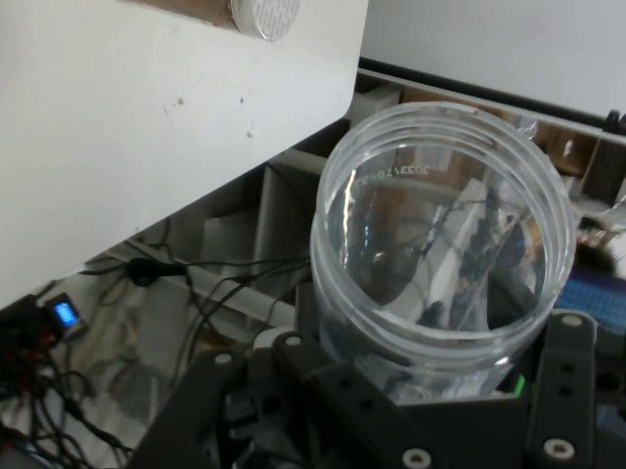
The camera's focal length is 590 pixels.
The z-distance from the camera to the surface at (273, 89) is 25.6 inches.
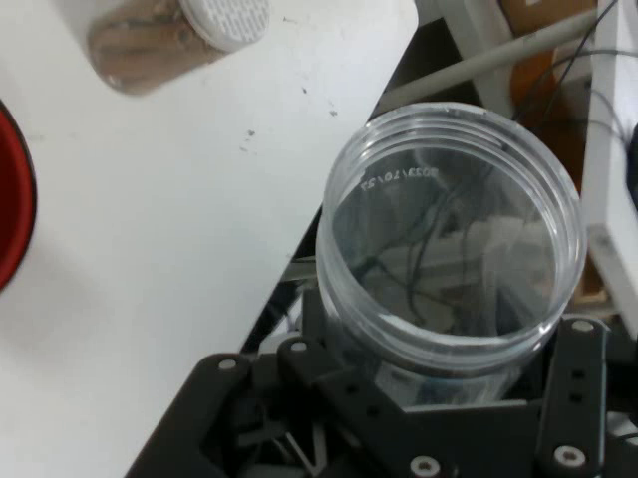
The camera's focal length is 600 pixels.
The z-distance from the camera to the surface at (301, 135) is 23.5 inches.
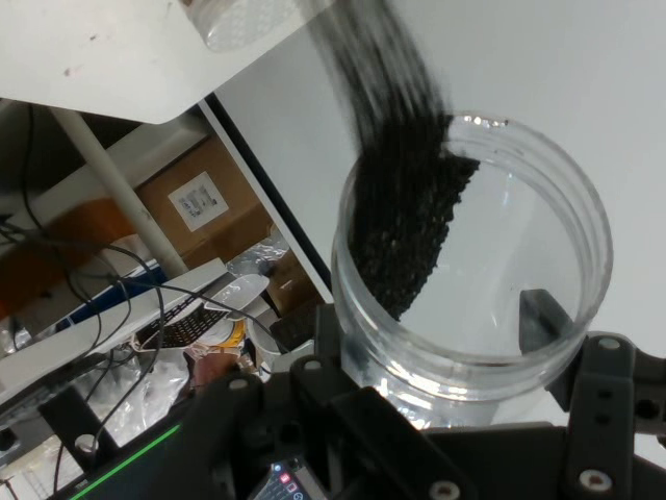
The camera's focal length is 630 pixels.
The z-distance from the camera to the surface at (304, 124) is 43.8 inches.
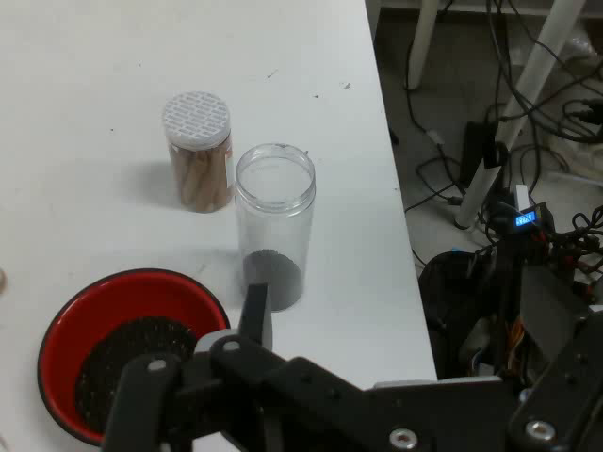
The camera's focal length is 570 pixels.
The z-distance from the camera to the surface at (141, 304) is 20.8 inches.
